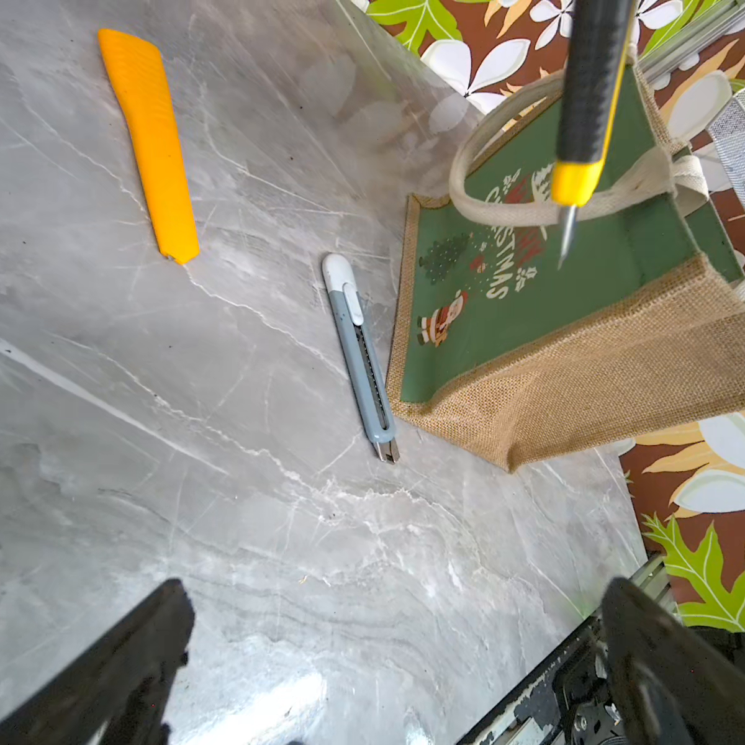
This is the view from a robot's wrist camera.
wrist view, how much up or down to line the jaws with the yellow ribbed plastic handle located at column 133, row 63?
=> Up by 12.9 cm
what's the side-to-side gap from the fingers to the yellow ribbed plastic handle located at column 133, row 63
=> Left by 16.2 cm
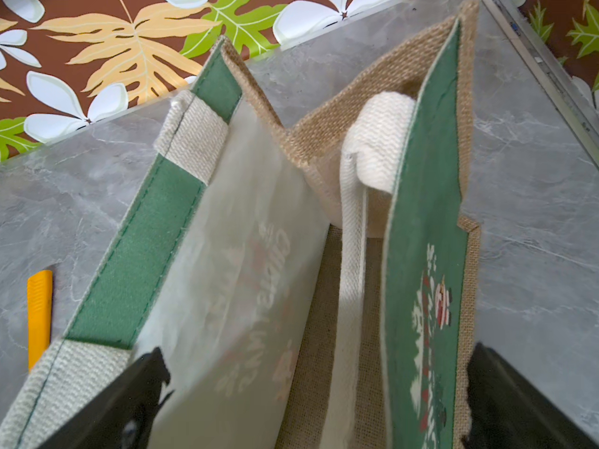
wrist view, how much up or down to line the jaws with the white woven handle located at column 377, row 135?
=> Up by 5.2 cm
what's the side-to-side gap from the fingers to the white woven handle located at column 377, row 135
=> Right by 2.5 cm
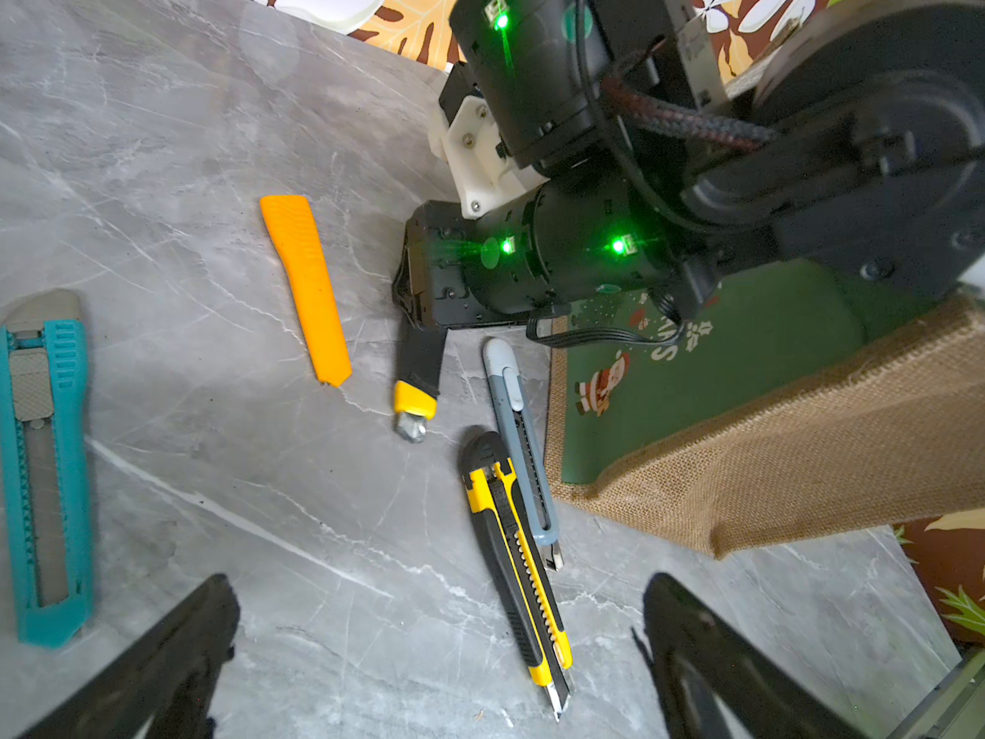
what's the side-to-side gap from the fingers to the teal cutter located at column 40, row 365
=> Left by 19.3 cm
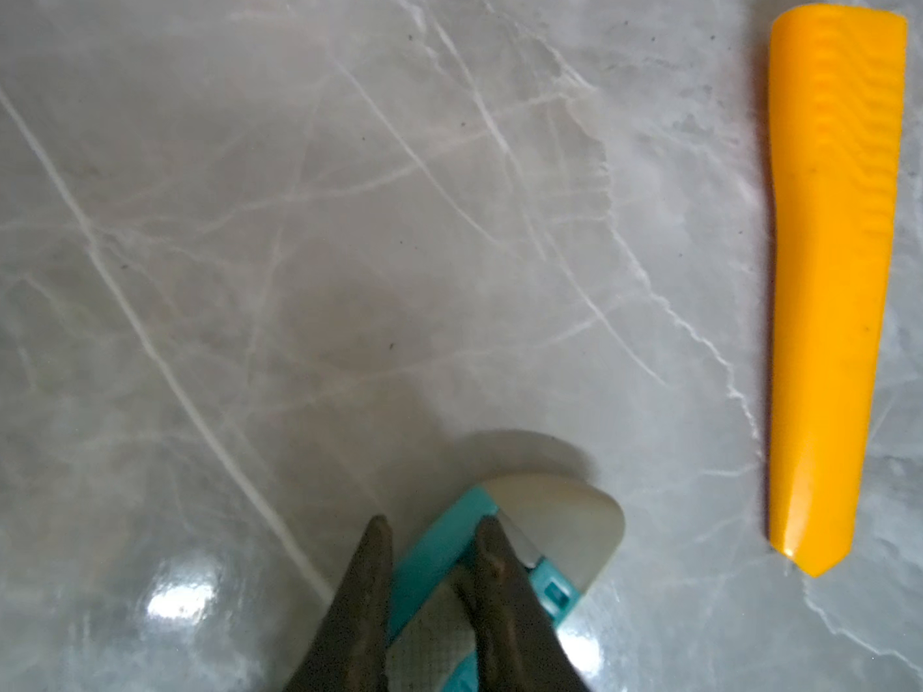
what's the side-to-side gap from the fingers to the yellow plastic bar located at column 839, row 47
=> Right by 10.5 cm
